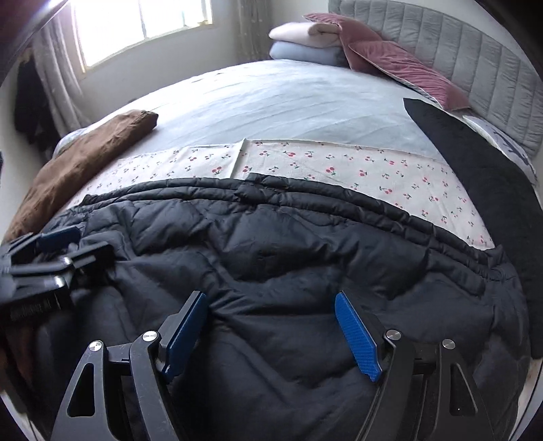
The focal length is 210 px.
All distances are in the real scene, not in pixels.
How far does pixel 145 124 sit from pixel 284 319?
52.2 centimetres

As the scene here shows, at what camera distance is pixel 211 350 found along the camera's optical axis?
0.125 meters

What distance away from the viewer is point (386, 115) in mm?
396

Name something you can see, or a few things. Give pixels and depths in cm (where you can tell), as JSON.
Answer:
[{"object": "flat black blanket", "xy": [475, 163]}, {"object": "puffy black jacket", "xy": [288, 258], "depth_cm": 16.1}, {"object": "cherry sheet", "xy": [339, 166], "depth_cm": 26.3}, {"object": "bed", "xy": [288, 102], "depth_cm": 43.7}, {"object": "fuzzy brown cloth", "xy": [85, 163]}]

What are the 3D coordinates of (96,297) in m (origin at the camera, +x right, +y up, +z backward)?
(-0.174, -0.059, -0.146)

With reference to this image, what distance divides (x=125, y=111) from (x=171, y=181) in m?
0.870

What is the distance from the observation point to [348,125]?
346 millimetres

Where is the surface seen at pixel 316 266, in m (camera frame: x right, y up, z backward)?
(0.035, -0.023, -0.160)

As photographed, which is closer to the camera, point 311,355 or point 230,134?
point 311,355

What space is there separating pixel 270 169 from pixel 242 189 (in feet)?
0.237

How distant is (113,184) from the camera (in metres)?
0.291

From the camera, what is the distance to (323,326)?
0.442 feet

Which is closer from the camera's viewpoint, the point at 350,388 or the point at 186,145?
the point at 350,388

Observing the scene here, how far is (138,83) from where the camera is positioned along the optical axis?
1.306 meters

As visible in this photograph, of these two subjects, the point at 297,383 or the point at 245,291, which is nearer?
the point at 297,383

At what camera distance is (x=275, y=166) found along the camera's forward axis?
26.7 centimetres

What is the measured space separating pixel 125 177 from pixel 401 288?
0.423 metres

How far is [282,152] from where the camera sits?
288 millimetres
